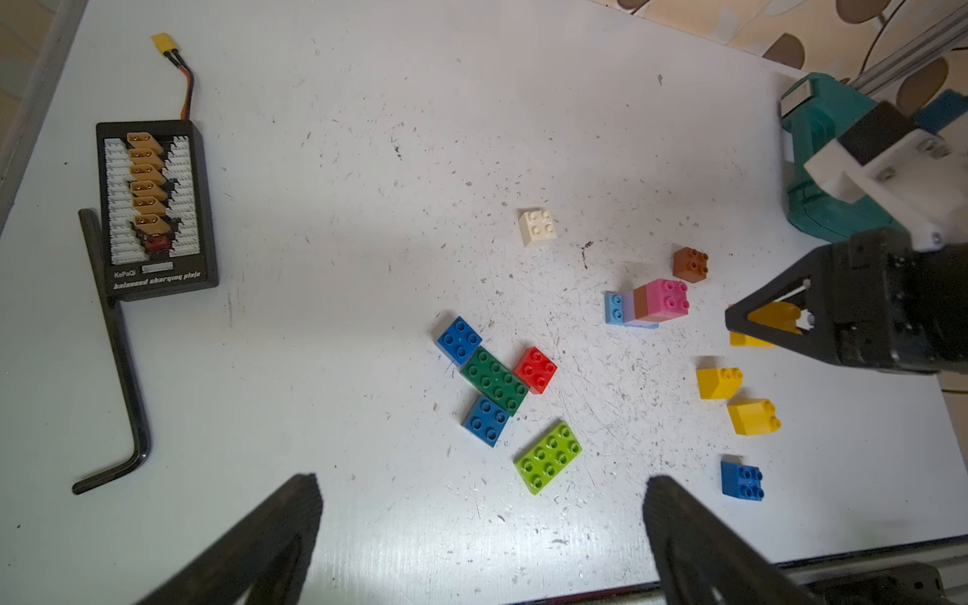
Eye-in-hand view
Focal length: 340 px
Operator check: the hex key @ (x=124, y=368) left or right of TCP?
From what I can see, left.
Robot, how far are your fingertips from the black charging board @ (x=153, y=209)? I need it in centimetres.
I estimate 34.5 centimetres.
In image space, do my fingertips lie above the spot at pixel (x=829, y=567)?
Yes.
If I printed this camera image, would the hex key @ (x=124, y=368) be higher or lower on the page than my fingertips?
The hex key @ (x=124, y=368) is higher in the camera image.
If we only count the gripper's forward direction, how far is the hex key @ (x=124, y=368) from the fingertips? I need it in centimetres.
14.7 centimetres forward.
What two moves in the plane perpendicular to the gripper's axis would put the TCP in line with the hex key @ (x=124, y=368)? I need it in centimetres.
It's 27.6 centimetres left and 7.1 centimetres down in the gripper's frame.
